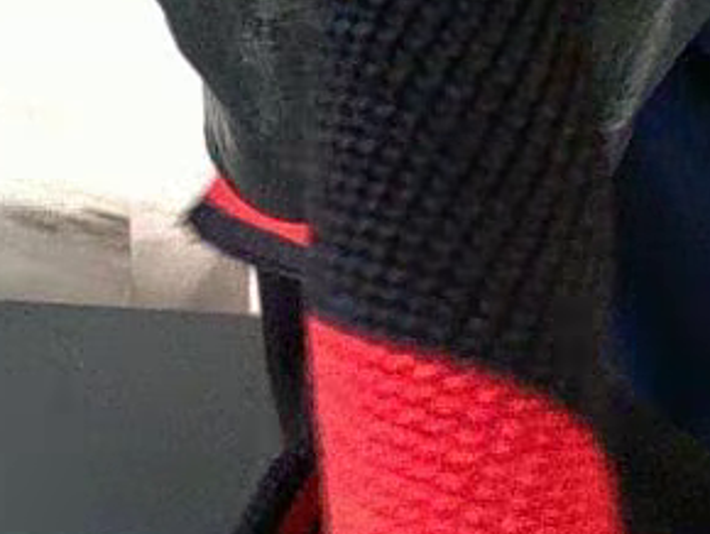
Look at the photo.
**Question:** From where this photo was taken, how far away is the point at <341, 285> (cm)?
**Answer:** 5.6 cm

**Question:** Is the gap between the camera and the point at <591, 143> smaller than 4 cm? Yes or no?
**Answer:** No

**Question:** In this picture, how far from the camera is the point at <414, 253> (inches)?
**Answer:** 2.1 in

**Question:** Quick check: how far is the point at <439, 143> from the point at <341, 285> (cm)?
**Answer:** 1.0 cm

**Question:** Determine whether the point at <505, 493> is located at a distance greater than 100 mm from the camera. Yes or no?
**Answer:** No

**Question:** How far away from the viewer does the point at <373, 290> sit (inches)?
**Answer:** 2.2 in

